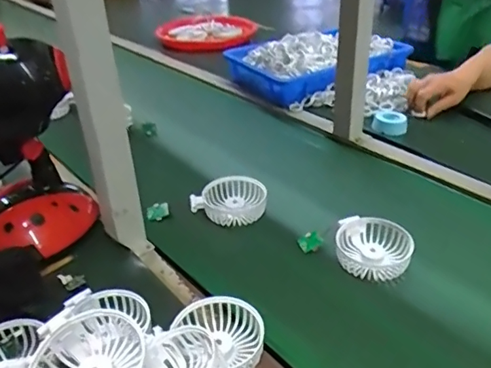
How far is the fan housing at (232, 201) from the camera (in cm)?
69.4
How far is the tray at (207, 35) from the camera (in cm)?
148.0
